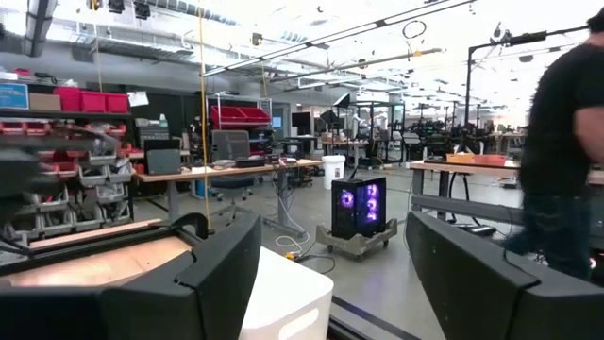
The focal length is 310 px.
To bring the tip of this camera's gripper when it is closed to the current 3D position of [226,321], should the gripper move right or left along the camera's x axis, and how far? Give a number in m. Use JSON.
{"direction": "left", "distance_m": 0.029}

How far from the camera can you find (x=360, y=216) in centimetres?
244.0

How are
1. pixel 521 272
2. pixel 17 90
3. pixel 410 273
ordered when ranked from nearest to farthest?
pixel 521 272 → pixel 17 90 → pixel 410 273

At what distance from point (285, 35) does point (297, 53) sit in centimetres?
63.3

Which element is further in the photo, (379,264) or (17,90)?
(379,264)

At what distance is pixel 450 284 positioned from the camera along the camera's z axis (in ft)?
0.261

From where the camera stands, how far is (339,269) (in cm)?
222.5

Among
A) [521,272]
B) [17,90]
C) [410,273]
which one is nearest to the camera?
[521,272]

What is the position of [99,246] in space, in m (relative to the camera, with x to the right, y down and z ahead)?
(-0.447, 0.166, 0.666)

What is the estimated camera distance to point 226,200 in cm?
340.4

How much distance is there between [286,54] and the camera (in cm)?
487.9

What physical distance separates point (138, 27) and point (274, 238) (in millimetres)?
3101

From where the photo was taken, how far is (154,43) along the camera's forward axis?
4.017 metres

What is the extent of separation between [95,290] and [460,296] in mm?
77

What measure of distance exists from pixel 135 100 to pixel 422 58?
4252mm

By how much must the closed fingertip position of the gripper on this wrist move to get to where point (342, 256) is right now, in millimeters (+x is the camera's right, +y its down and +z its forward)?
(302, 662, 2333)

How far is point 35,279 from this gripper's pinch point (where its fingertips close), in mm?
699

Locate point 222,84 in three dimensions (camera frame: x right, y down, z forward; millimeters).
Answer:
(-1277, -1370, 4826)

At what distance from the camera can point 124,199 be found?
173.9 centimetres

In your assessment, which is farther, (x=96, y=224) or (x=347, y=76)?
(x=347, y=76)

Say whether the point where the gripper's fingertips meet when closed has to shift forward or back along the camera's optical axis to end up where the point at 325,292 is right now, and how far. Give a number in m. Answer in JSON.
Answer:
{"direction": "forward", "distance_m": 0.251}

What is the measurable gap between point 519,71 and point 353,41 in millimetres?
2416

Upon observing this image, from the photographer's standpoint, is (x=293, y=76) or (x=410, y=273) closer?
(x=410, y=273)

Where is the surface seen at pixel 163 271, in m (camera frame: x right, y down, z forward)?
(-0.029, 0.021, 0.063)

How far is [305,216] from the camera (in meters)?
3.424

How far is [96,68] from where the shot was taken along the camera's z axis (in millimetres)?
4036

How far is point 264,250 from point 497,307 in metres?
0.441
